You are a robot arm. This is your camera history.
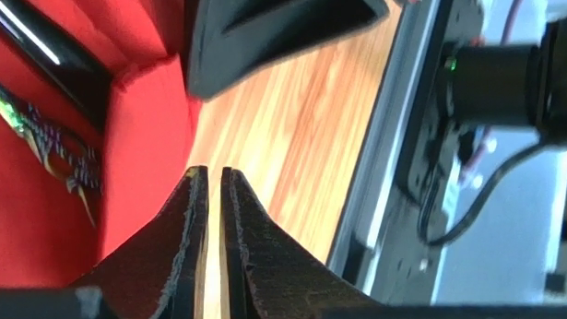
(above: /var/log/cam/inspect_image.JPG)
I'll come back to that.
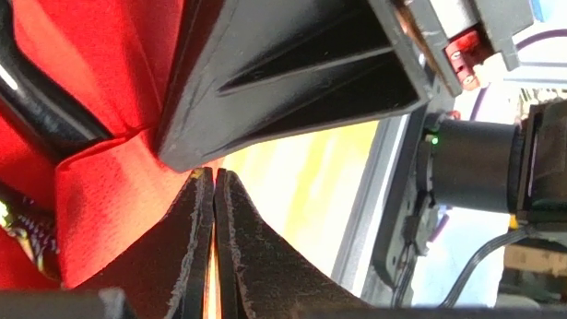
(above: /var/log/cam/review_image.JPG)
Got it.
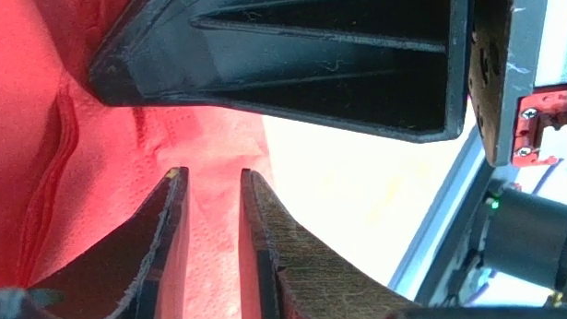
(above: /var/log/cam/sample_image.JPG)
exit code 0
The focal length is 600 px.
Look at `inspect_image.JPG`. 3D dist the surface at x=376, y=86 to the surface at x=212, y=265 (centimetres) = 18.0
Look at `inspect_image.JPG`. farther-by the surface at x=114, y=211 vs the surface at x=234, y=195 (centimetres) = 8.1
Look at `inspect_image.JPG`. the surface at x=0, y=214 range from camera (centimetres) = 16.7
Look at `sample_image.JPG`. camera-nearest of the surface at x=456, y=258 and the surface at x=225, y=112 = surface at x=225, y=112
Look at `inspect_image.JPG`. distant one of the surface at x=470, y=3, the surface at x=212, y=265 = surface at x=470, y=3
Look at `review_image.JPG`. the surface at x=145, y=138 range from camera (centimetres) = 17.2
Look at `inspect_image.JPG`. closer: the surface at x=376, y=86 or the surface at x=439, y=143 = surface at x=376, y=86
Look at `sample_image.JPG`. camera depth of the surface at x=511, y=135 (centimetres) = 10.6
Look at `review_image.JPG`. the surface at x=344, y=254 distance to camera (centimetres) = 35.2
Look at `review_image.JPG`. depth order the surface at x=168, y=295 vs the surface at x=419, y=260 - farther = surface at x=419, y=260
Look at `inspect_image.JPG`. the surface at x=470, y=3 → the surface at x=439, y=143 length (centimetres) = 13.3
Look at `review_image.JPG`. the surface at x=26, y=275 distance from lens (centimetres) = 14.3
